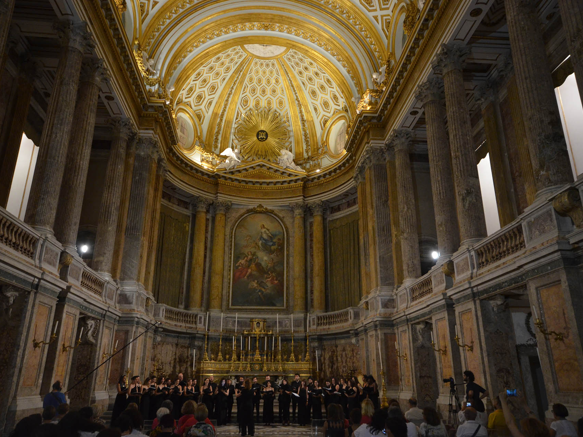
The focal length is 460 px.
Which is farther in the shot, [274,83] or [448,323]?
[274,83]

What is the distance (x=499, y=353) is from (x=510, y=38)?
693 centimetres

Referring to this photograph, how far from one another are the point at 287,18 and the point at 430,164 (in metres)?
11.8

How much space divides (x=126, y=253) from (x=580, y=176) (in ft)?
47.1

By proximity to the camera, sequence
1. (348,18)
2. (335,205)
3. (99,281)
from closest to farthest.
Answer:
(99,281)
(348,18)
(335,205)

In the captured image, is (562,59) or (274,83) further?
(274,83)

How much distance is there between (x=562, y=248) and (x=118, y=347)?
13601 millimetres

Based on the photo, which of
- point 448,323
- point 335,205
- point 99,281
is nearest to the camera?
point 448,323

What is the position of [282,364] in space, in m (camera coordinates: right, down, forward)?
(-0.42, 6.53, 20.64)

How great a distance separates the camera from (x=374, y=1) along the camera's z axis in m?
18.9

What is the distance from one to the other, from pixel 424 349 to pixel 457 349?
113 inches

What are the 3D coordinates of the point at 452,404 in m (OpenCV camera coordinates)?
(3.89, 4.51, 11.22)

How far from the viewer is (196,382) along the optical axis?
1532 cm

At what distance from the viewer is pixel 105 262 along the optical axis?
15.0m

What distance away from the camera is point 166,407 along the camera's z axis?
6164 mm

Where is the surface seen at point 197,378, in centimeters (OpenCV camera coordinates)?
(-413, 706, 2036)

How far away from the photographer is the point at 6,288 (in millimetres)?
9324

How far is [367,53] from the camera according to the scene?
20.4 meters

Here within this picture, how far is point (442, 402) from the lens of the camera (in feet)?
39.4

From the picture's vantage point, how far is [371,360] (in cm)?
1734

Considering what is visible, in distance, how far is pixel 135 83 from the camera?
56.6ft

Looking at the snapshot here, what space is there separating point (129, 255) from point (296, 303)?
9389 millimetres

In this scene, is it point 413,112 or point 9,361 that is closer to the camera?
point 9,361
